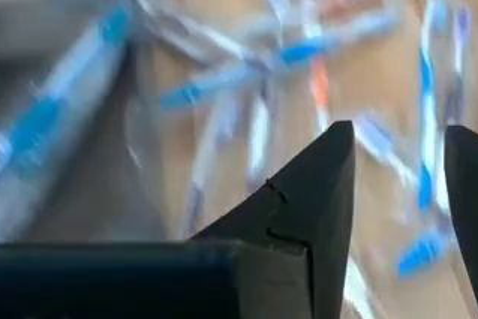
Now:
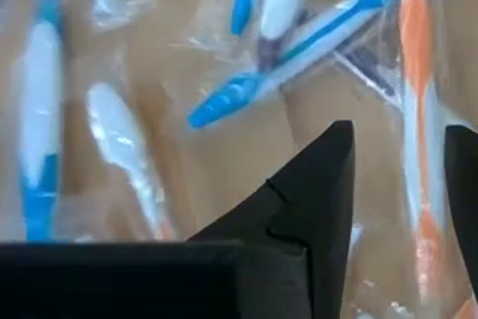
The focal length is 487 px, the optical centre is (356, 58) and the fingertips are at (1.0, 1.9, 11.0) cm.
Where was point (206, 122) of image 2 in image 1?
[409, 270]
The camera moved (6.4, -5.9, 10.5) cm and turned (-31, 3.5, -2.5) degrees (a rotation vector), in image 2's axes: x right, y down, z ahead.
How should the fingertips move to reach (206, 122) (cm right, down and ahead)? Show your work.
Same point in image 1: (409, 270)
Lens distortion: small
Without the rotation = (409, 270) rotated by (31, -3.5, 2.5) degrees = (373, -5)
Disparity in x = 373 - 206 = 167 px
Pixels from centre = 373 - 356 = 17 px
Depth = (focal length · move right - pixels from centre · move ahead) / disparity = (487 · 6.4 - 17 · 10.5) / 167 = (3116.8 - 178.5) / 167 = 2938.3 / 167 = 17.6 cm
Right of the camera = (x - centre x) · depth / focal length = (206 - 356) · 17.6 / 487 = -5.4 cm
Down from the camera = (y - centre y) · depth / focal length = (122 - 58) · 17.6 / 487 = 2.3 cm
Offset = (right, down, depth) - fingertips = (-5.4, 2.3, 17.6) - (1.0, 1.9, 11.0) = (-6.4, 0.4, 6.6) cm
Between the fingers? no
